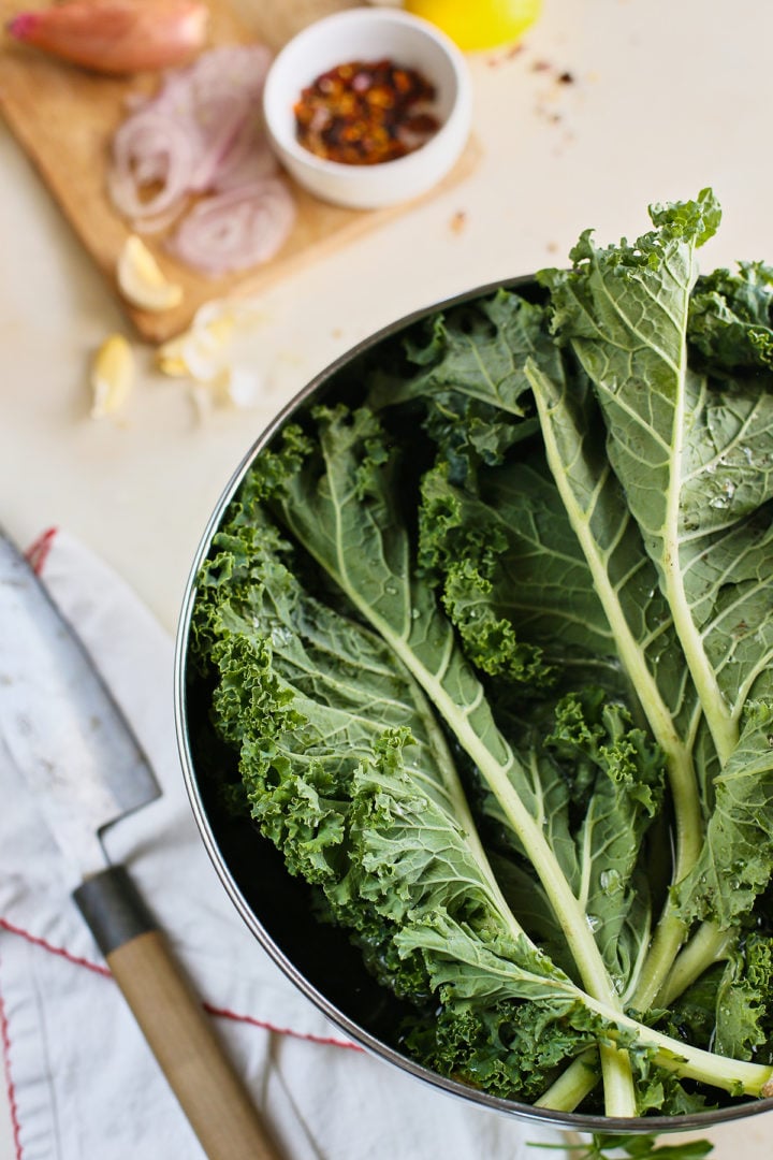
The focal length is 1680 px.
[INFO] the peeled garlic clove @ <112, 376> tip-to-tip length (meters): 0.029
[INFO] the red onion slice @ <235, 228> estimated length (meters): 0.046
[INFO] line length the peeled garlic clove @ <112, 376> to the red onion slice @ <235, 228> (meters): 0.070
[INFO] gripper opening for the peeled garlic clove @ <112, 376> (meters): 0.015
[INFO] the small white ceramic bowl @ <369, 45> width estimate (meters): 0.073
